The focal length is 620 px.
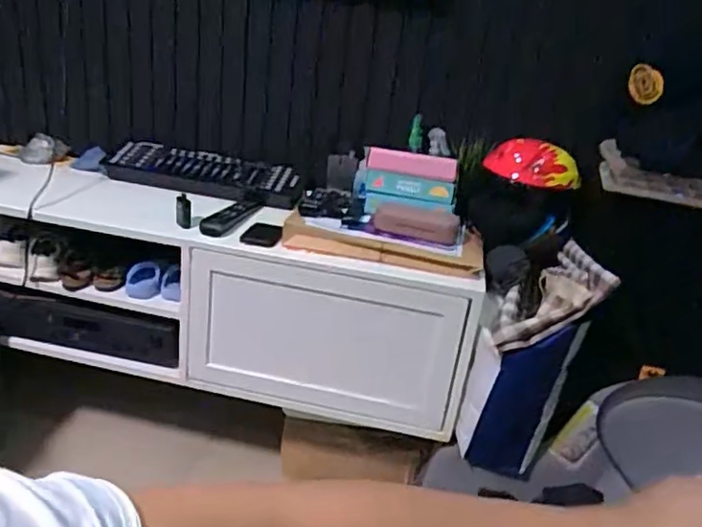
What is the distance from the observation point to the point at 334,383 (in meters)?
1.273

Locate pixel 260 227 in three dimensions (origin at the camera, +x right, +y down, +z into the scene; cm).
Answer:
(-18.8, -7.4, 127.4)

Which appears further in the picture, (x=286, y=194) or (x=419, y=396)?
(x=286, y=194)

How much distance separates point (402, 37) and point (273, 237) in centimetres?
50.5

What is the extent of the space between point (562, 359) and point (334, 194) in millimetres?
605

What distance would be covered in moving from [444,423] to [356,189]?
0.551 m

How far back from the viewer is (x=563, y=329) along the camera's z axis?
1061 mm

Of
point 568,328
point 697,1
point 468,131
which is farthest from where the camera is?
point 468,131

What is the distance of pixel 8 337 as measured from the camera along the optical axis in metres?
1.364

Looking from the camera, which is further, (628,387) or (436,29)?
(436,29)

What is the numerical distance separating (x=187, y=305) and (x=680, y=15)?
1106 millimetres

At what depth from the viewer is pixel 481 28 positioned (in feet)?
4.202

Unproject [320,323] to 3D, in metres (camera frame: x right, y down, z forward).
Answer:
(-0.061, 0.119, 1.227)

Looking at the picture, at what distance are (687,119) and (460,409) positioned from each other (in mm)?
708

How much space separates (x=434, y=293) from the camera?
3.787 feet

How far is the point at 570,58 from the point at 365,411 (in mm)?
827

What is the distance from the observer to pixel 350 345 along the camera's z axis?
48.51 inches

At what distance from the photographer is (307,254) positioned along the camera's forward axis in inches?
47.05

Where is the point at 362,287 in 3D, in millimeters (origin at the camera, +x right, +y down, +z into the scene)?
(22, 46, 1176)

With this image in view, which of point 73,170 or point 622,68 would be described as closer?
point 622,68

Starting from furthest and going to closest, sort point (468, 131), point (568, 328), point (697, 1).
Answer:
1. point (468, 131)
2. point (697, 1)
3. point (568, 328)

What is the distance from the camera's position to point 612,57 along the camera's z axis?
1251 mm

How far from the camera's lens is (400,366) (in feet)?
4.034
